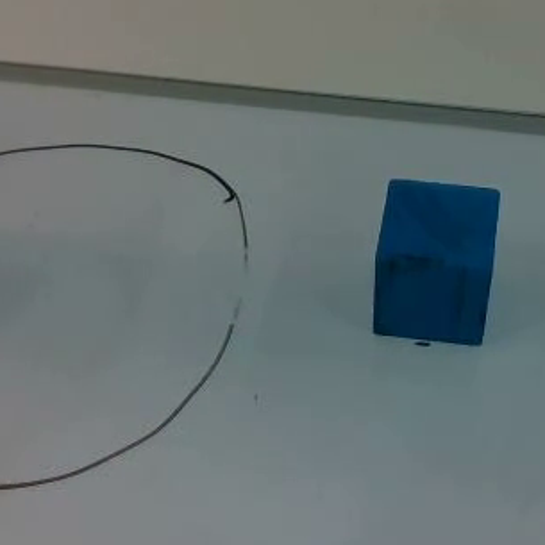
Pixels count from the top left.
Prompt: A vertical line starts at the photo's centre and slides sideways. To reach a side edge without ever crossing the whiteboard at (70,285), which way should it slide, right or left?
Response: Right.

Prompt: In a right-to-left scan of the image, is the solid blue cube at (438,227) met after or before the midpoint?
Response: Before.

